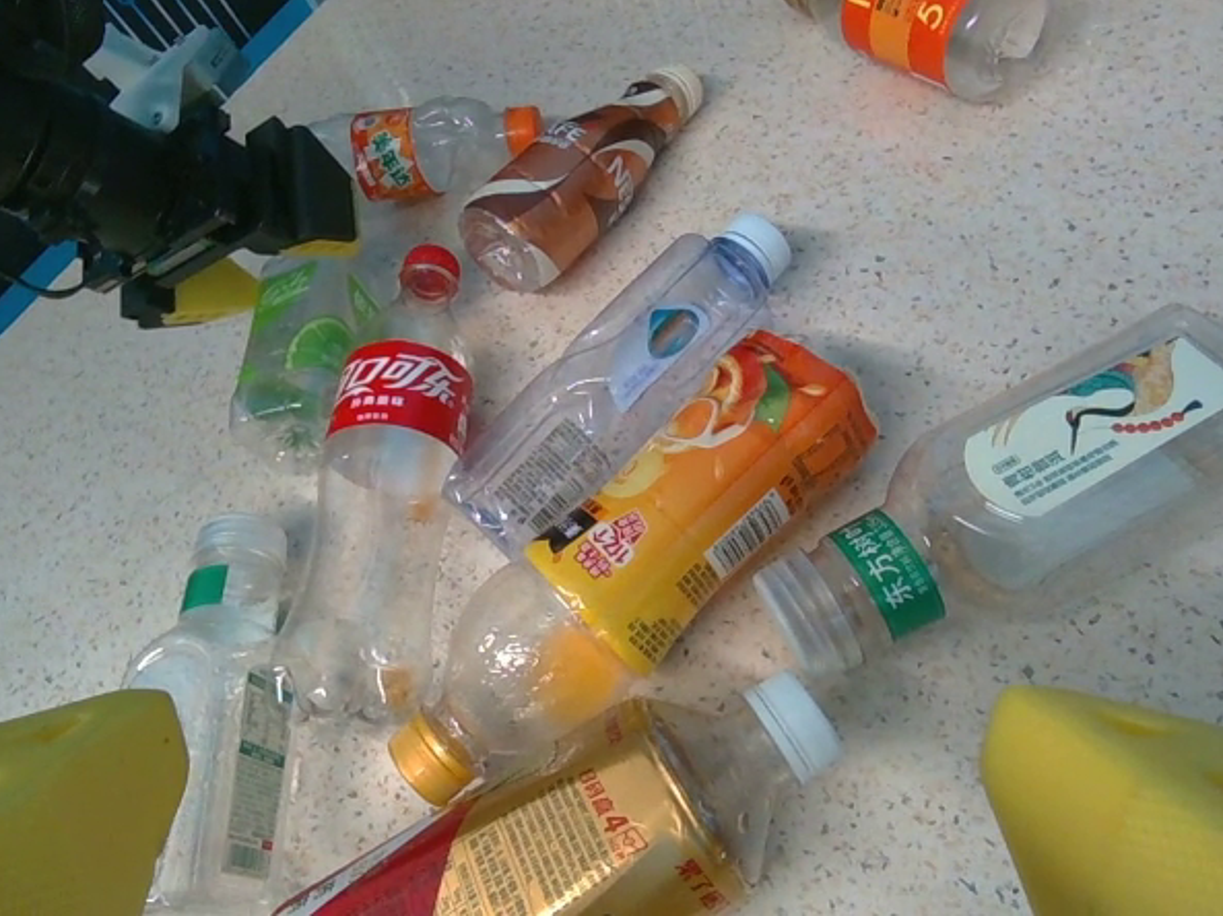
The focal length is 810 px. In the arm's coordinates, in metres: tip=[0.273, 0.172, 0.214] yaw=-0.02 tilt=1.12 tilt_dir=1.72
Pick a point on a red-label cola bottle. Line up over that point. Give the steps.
Red-label cola bottle: at (384, 485)
Going straight down, the gripper lands at: (794, 909)
Gap right in the picture ≈ -0.137 m
Gap up in the picture ≈ 0.153 m
Picture right, in the arm's axes = (cos(yaw), sin(yaw)) = (cos(-0.02), sin(-0.02)) = (1.000, -0.020)
Picture up, in the arm's axes = (-sin(yaw), cos(yaw)) = (0.020, 1.000)
Move = gap right × picture right + gap up × picture up = -0.137 × (1.000, -0.020) + 0.153 × (0.020, 1.000) = (-0.134, 0.156) m
Goal = tip + move = (0.273, 0.172) + (-0.134, 0.156) = (0.139, 0.328) m
Length of the move = √((-0.134)² + 0.156²) = 0.206 m
Lined up before the move (within 0.02 m)? 0.206 ≥ 0.02, so no
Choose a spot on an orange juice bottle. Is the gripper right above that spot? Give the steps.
Orange juice bottle: at (700, 494)
Going straight down, the gripper lands at: (794, 909)
Gap right in the picture ≈ -0.005 m
Gap up in the picture ≈ 0.116 m
Picture right, in the arm's axes = (cos(yaw), sin(yaw)) = (cos(-0.02), sin(-0.02)) = (1.000, -0.020)
Picture up, in the arm's axes = (-sin(yaw), cos(yaw)) = (0.020, 1.000)
Move = gap right × picture right + gap up × picture up = -0.005 × (1.000, -0.020) + 0.116 × (0.020, 1.000) = (-0.003, 0.116) m
Goal = tip + move = (0.273, 0.172) + (-0.003, 0.116) = (0.270, 0.288) m
Length of the move = √((-0.003)² + 0.116²) = 0.116 m
Lined up (within 0.02 m)? 0.116 ≥ 0.02, so no
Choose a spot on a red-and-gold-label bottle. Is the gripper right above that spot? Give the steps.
Red-and-gold-label bottle: at (586, 834)
Going straight down, the gripper lands at: (794, 909)
Gap right in the picture ≈ -0.045 m
Gap up in the picture ≈ 0.014 m
Picture right, in the arm's axes = (cos(yaw), sin(yaw)) = (cos(-0.02), sin(-0.02)) = (1.000, -0.020)
Picture up, in the arm's axes = (-sin(yaw), cos(yaw)) = (0.020, 1.000)
Move = gap right × picture right + gap up × picture up = -0.045 × (1.000, -0.020) + 0.014 × (0.020, 1.000) = (-0.045, 0.015) m
Goal = tip + move = (0.273, 0.172) + (-0.045, 0.015) = (0.228, 0.187) m
Length of the move = √((-0.045)² + 0.015²) = 0.047 m
Lined up (within 0.02 m)? 0.047 ≥ 0.02, so no
